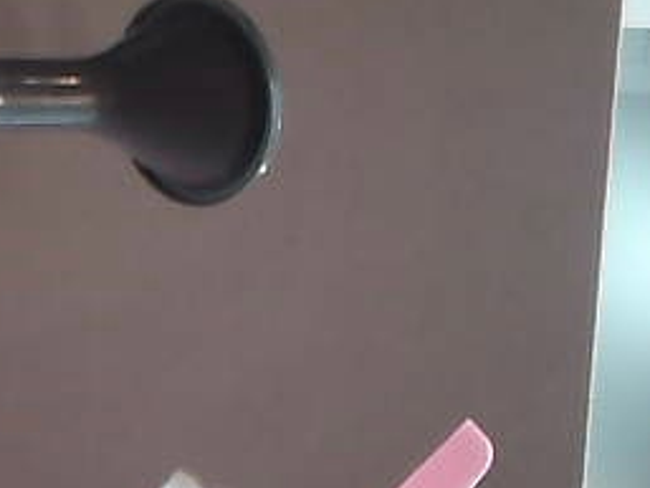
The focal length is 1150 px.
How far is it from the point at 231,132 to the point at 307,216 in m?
0.288

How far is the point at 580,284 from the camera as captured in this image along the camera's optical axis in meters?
0.534

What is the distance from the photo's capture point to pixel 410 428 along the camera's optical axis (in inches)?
21.86

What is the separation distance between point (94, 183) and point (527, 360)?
0.226 m

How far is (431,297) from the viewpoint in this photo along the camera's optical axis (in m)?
0.548

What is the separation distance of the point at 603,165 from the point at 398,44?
0.107 m

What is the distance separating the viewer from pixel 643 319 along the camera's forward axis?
444.9cm

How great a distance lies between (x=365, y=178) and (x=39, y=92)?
12.13 inches

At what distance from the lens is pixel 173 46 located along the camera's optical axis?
0.268 metres

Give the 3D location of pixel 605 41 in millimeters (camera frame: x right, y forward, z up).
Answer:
(124, 519, 90)

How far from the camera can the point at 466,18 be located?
531mm

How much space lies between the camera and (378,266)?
551 mm

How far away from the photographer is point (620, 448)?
4483 millimetres

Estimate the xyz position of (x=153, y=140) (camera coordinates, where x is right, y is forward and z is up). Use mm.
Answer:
(-41, 271, 25)

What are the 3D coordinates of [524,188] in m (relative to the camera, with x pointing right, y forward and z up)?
(0.090, 0.534, 0.026)

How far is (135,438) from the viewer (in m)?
0.584
